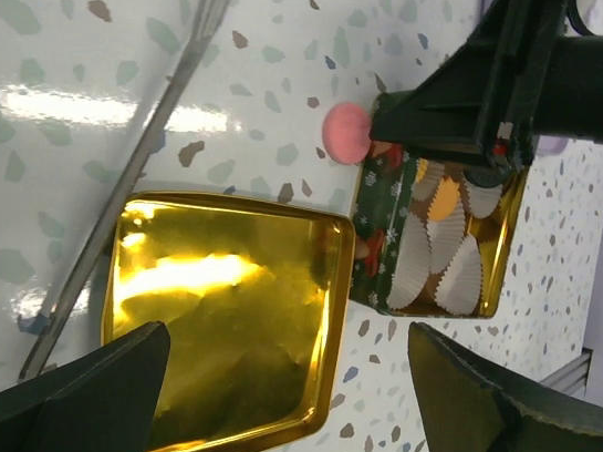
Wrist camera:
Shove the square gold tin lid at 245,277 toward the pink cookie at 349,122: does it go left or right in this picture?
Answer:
Right.
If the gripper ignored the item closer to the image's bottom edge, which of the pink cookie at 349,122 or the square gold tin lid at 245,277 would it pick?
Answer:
The pink cookie.
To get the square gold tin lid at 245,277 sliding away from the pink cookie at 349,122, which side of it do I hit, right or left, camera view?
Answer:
Right.
